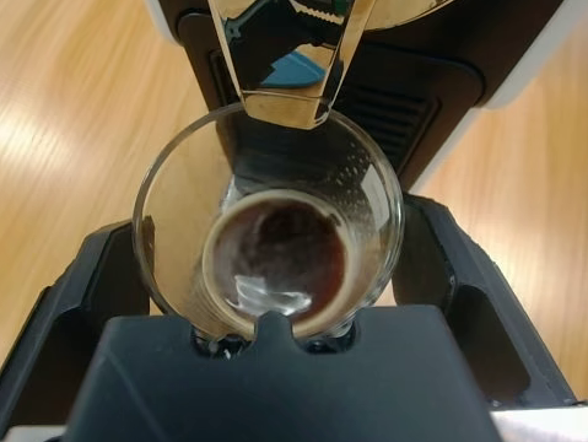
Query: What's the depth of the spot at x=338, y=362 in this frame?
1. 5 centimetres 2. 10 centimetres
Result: 1.
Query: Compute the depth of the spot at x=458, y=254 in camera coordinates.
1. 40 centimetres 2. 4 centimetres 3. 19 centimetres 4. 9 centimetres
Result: 4.
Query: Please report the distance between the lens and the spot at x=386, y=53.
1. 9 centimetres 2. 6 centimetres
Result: 1.
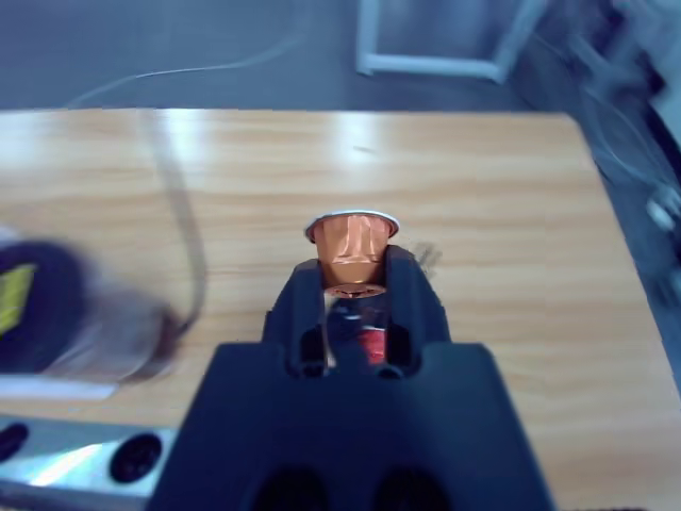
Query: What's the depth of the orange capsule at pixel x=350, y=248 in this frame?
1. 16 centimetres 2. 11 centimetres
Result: 2.
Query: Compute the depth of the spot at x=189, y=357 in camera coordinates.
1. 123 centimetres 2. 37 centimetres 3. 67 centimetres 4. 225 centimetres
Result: 2.
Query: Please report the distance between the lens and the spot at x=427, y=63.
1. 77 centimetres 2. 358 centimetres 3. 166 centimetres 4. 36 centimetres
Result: 3.
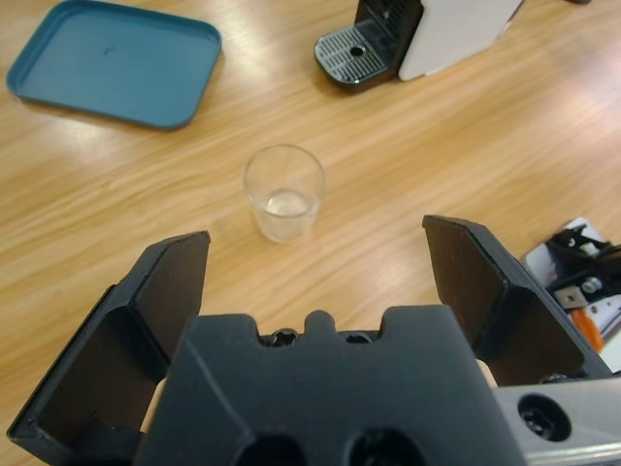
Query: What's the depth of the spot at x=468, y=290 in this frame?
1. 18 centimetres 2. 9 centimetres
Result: 2.
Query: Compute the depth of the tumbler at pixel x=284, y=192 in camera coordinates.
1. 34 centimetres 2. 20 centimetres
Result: 1.
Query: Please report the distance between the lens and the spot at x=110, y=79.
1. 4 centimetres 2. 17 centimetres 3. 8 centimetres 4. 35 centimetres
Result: 4.
